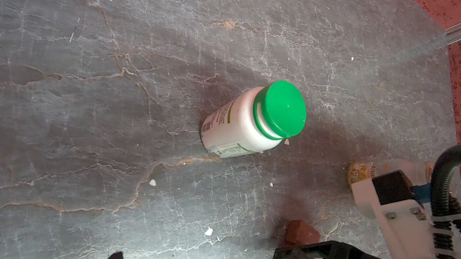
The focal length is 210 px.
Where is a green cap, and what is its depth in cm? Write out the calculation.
Pixel: (280, 99)
Endpoints: (272, 83), (286, 137)
Apparent size = √((286 − 272)² + (137 − 83)²) = 56 px
True size ≈ 3.8 cm
Distance from the camera = focal length × true size / apparent size = 210 × 3.8 / 56 = 14.2 cm
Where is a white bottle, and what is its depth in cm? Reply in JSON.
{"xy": [264, 117], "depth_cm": 15.0}
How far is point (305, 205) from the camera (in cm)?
29.6
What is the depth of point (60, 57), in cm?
19.1
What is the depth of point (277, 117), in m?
0.148
